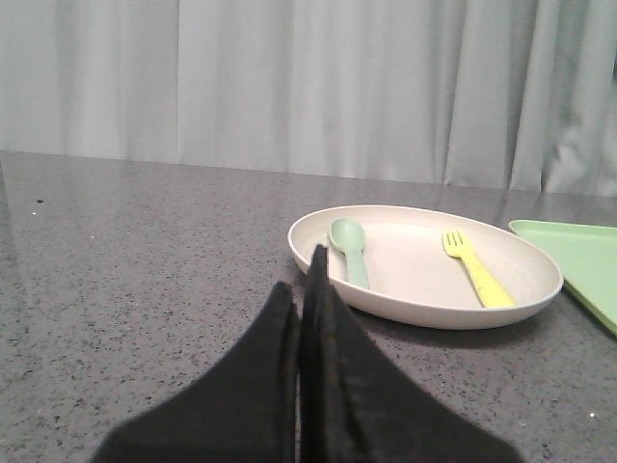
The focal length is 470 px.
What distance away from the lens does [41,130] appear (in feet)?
2.52

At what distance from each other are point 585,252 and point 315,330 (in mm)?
506

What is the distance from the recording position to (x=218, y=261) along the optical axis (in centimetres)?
42.1

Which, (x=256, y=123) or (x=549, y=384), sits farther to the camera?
(x=256, y=123)

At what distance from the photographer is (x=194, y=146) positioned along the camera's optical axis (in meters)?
0.77

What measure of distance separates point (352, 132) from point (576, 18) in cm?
37.8

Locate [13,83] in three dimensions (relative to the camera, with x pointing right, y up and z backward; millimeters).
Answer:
(-461, 197, -744)

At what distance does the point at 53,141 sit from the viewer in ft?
2.53

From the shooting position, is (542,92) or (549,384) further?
(542,92)

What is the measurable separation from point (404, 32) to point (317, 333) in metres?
0.70

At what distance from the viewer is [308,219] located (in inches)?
17.99

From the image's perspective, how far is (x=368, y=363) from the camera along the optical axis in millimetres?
79

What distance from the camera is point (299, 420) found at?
0.377 feet

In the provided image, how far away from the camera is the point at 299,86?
29.22 inches

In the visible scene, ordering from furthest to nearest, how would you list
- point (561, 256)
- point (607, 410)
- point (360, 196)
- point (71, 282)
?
point (360, 196)
point (561, 256)
point (71, 282)
point (607, 410)

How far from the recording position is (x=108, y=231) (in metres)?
0.47

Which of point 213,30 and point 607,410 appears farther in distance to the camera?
point 213,30

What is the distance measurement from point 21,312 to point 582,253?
1.708 ft

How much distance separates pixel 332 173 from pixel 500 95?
28.9cm

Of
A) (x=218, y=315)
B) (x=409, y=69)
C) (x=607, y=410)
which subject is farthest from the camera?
(x=409, y=69)

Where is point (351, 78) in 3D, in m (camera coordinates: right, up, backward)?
(0.066, 0.205, -0.739)

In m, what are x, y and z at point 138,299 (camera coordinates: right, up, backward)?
(-0.125, -0.065, -0.347)

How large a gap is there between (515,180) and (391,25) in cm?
32.3
